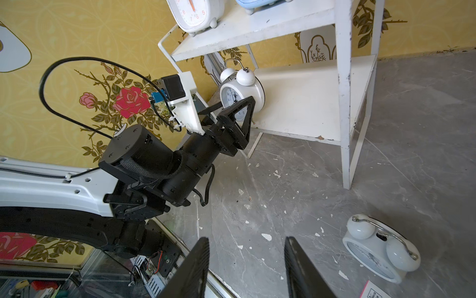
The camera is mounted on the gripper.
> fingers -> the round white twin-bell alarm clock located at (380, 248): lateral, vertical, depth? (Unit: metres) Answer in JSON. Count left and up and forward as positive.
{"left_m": -0.192, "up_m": -0.133, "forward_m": 0.091}
